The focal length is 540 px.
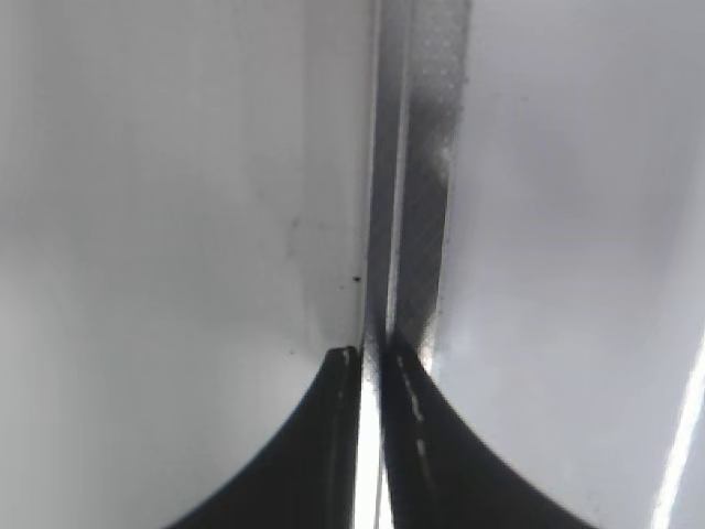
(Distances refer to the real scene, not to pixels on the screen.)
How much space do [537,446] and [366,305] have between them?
5.0 cm

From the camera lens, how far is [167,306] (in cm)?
11.9

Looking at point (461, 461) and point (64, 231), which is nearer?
point (461, 461)

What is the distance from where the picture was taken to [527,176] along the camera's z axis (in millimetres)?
100

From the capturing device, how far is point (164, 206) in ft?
0.367

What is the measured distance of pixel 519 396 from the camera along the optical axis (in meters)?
0.114

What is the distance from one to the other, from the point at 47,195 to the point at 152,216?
0.071ft

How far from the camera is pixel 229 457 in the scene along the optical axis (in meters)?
0.129

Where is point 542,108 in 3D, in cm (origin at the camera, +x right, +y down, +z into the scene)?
(3.3, -2.5, 9.6)

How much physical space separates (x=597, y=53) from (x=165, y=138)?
81mm

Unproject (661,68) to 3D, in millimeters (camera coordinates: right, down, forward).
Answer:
(53, -31, 95)

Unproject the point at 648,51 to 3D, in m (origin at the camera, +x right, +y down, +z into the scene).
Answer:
(0.050, -0.034, 0.094)

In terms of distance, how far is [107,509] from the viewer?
0.446 ft

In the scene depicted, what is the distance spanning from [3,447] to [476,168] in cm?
12.8

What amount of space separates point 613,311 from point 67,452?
0.128m

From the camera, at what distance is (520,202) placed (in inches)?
4.00

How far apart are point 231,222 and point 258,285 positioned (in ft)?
0.049

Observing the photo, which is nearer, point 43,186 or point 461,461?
point 461,461

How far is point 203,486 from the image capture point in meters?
0.132

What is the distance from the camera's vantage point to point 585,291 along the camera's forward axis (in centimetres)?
10.7
